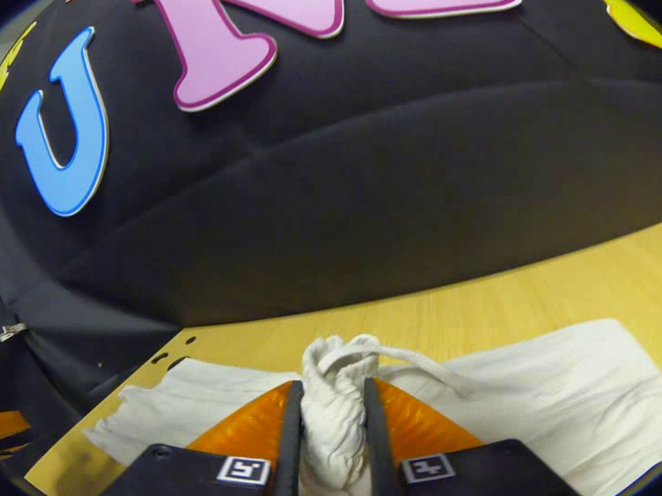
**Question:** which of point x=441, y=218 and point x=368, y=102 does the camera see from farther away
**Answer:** Point x=441, y=218

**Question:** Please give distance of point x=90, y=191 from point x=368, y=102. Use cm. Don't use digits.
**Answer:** Forty-eight centimetres

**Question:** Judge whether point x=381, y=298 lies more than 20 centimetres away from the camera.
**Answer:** Yes

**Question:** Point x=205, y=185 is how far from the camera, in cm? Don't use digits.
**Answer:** Thirty-six centimetres

